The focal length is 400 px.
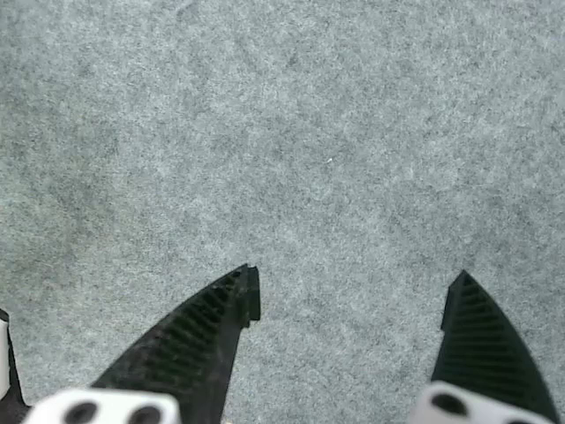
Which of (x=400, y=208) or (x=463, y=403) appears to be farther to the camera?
(x=400, y=208)

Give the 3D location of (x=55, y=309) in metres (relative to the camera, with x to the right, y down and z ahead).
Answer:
(-0.150, 0.070, 0.273)

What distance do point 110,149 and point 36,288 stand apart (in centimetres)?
10.8

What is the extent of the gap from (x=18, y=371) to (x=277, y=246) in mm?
203

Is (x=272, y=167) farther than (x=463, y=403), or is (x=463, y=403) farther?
(x=272, y=167)

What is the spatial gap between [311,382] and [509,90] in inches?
9.14

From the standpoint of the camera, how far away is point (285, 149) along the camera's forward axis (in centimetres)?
25.4

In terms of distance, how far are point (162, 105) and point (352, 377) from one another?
0.736ft

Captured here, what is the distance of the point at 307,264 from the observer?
0.881 ft

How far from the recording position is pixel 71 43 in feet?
0.79

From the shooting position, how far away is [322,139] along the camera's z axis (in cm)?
25.3

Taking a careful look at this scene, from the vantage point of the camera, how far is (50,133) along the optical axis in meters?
0.25

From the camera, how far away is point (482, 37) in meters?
0.24

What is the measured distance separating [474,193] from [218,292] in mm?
208

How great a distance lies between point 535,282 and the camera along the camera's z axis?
27.2cm

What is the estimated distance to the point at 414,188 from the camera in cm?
25.9

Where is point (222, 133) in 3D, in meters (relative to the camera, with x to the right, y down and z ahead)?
(-0.034, -0.046, 0.252)

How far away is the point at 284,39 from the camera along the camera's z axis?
0.792 feet

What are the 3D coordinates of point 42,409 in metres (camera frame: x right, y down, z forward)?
(-0.041, 0.035, 0.070)

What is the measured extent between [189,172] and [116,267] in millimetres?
81

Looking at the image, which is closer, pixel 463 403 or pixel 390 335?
pixel 463 403
